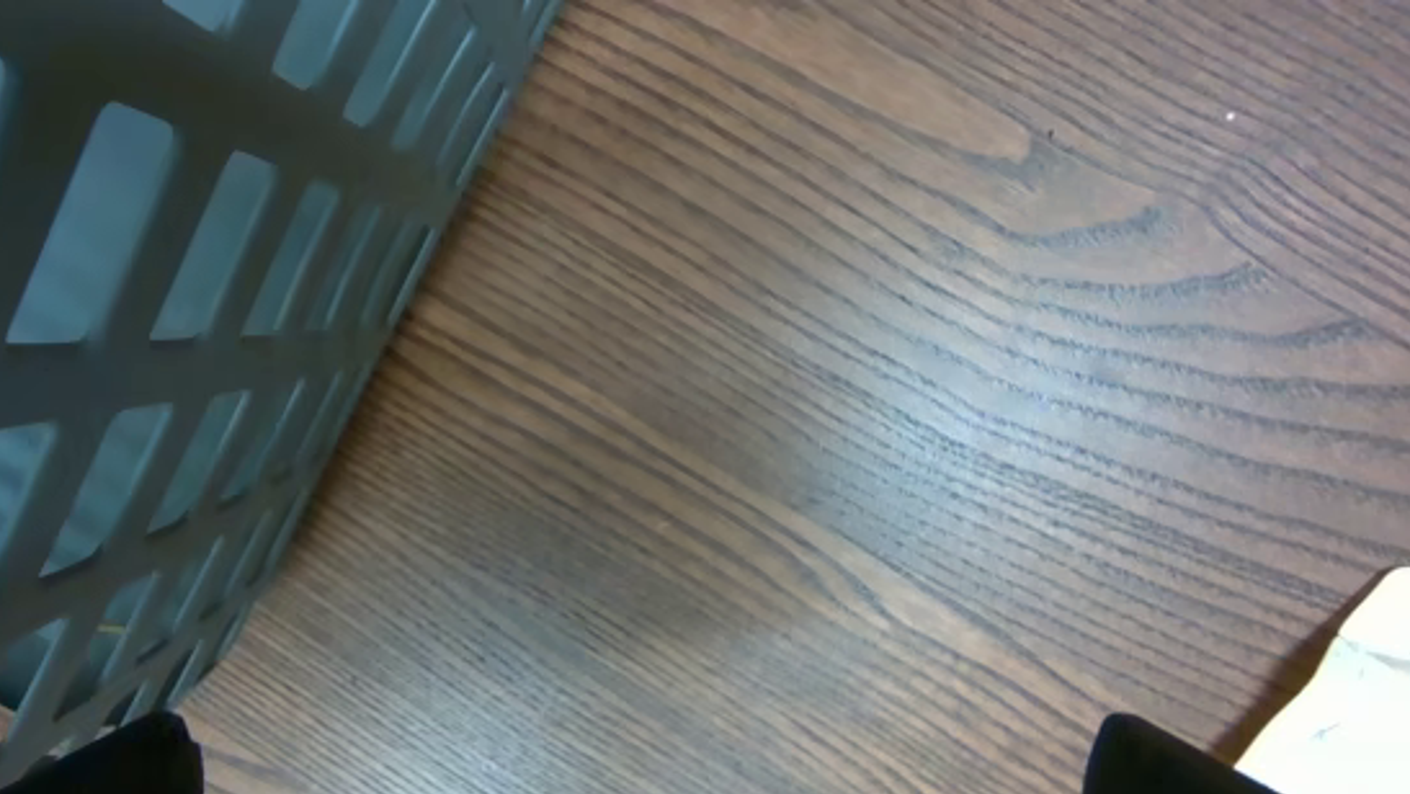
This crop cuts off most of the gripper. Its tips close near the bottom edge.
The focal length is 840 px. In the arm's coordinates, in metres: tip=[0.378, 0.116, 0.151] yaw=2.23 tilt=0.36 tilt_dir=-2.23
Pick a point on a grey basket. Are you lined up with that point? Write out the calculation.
Grey basket: pixel (63, 550)
Where the gripper would land: (677, 522)
Offset right in the image: about -0.082 m
Offset up in the image: about 0.018 m, after correcting for the viewing angle (in raw pixels, the point is below the landing spot)
Image right, in the arm's axes = (cos(yaw), sin(yaw)) = (cos(2.23), sin(2.23)) = (-0.612, 0.790)
Image up, in the arm's axes = (-sin(yaw), cos(yaw)) = (-0.790, -0.612)
Move = offset right * image right + offset up * image up = -0.082 * (-0.612, 0.790) + 0.018 * (-0.790, -0.612) = (0.036, -0.076) m
Goal = tip + move = (0.378, 0.116) + (0.036, -0.076) = (0.414, 0.040) m
Length of the move = sqrt(0.036^2 + (-0.076)^2) = 0.084 m
Lined up (within 0.02 m)? 0.084 >= 0.02, so no
